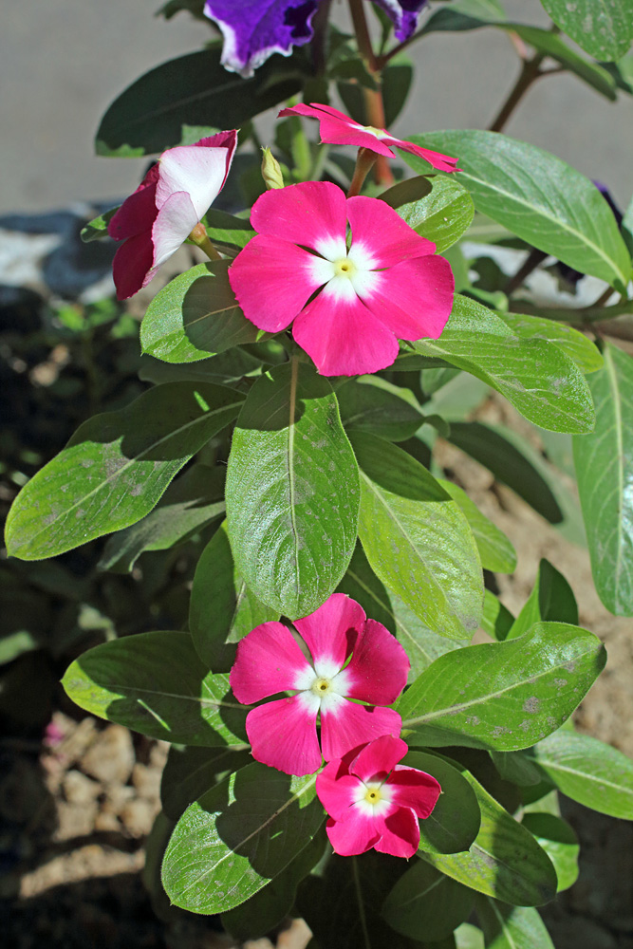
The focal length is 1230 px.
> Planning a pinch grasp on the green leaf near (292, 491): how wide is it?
About 25 millimetres, judging by the image.
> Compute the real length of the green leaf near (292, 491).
It comes to about 51 millimetres.
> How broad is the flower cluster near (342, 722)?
Close to 33 millimetres.
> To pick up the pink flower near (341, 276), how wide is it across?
Something like 40 millimetres.
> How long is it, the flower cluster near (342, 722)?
It comes to about 53 millimetres.
